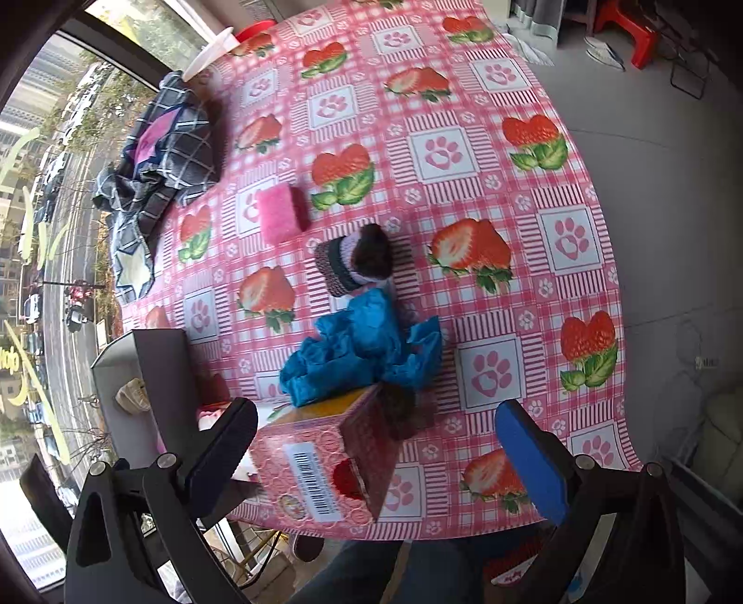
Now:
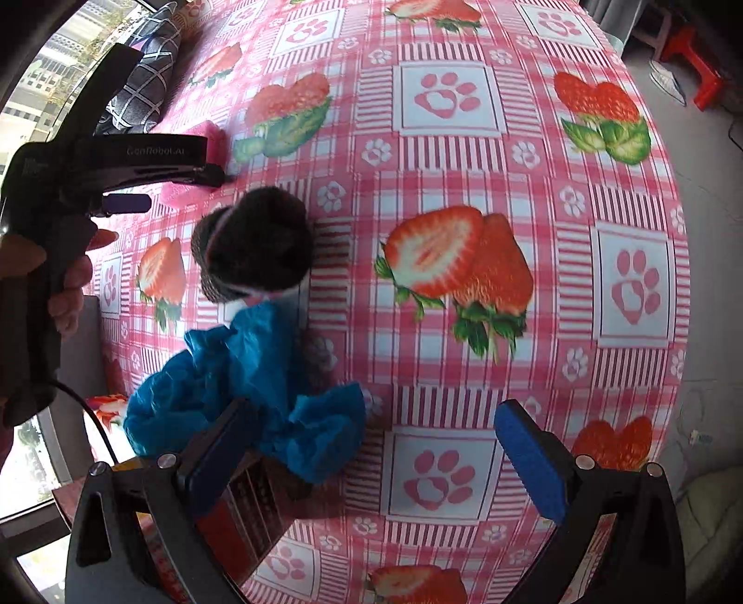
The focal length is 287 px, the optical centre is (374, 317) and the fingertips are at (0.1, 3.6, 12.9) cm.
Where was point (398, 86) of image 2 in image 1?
[413, 151]
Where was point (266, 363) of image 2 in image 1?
[387, 316]
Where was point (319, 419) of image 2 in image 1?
[425, 336]
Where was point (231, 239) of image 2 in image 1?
[362, 252]
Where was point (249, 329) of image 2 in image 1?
[369, 303]
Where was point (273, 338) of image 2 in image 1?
[387, 303]
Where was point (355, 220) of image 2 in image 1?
[410, 236]
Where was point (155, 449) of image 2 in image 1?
[323, 391]
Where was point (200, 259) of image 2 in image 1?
[330, 270]
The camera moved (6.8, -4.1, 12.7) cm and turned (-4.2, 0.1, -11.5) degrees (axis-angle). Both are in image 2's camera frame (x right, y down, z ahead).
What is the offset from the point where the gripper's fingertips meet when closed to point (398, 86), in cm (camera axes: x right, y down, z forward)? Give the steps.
In image 1: (413, 151)
Lens distortion: too large to triangulate
Depth ≈ 15.1 cm
Right of the camera ≈ 1.6 cm
Down from the camera ≈ -16.1 cm
From the fingertips = (right, down, depth) − fingertips = (1.6, -16.1, 15.1) − (0.1, 3.6, 12.9) = (1.5, -19.7, 2.2) cm
Would the fingertips close on that exact spot? no
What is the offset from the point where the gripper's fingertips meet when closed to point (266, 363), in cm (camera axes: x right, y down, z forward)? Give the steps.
In image 1: (387, 316)
Lens distortion: small
Corrected for the turn = (387, 316) rotated by (4.2, -0.1, 11.5) degrees = (389, 298)
Disparity in x = 389 − 266 = 123 px
Pixels from centre = 389 − 374 = 15 px
Depth = (focal length × move right − pixels from centre × move ahead) / disparity = (287 × 6.8 − 15 × 12.7) / 123 = (1951.6 − 190.5) / 123 = 1761.1 / 123 = 14.3 cm
Right of the camera ≈ -5.7 cm
Down from the camera ≈ 2.4 cm
From the fingertips = (right, down, depth) − fingertips = (-5.7, 2.4, 14.3) − (0.1, 3.6, 12.9) = (-5.8, -1.2, 1.4) cm
Would the fingertips close on that exact spot? no
